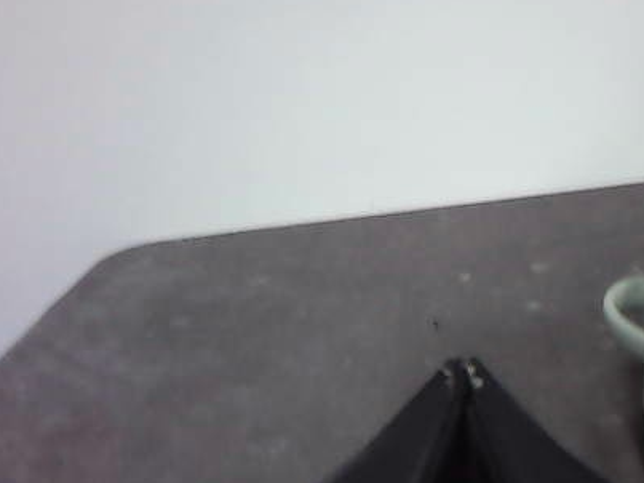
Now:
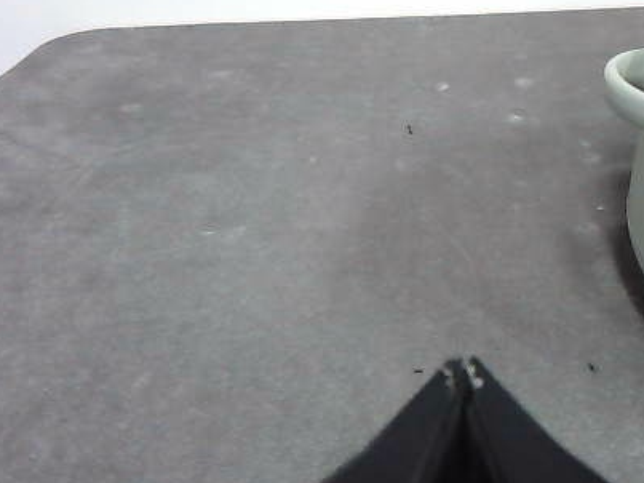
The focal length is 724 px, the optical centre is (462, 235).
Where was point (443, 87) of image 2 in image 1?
[465, 277]
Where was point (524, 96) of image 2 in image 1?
[541, 282]
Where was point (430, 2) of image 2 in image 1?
[449, 193]
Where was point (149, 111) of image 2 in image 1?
[196, 323]
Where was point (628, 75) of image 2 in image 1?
[624, 305]
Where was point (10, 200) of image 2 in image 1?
[71, 426]
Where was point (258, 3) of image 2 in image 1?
[292, 208]
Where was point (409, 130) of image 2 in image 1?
[436, 325]
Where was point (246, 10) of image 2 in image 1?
[282, 214]
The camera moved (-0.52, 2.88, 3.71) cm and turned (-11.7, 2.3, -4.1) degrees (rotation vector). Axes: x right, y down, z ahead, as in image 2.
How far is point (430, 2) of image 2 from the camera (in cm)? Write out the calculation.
Same point in image 1: (449, 193)
Lens distortion: small
With the camera's turn undone = (449, 193) rotated by (11.7, -2.3, 4.1) degrees = (427, 39)
Shift in y = 39 - 2 = 37 px
Pixels from centre = 39 - 235 = -196 px
Depth = (focal length × move down - pixels from centre × move ahead) / shift = (724 × 2.88 - (-196) × 3.71) / 37 = (2085.12 - (-727.16)) / 37 = 2812.28 / 37 = 76.0 cm
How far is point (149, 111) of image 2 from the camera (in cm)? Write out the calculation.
Same point in image 1: (196, 323)
Lens distortion: small
With the camera's turn undone = (196, 323) rotated by (11.7, -2.3, 4.1) degrees = (162, 154)
Shift in y = 154 - 111 = 43 px
Pixels from centre = 154 - 235 = -81 px
Depth = (focal length × move down - pixels from centre × move ahead) / shift = (724 × 2.88 - (-81) × 3.71) / 43 = (2085.12 - (-300.51)) / 43 = 2385.63 / 43 = 55.5 cm
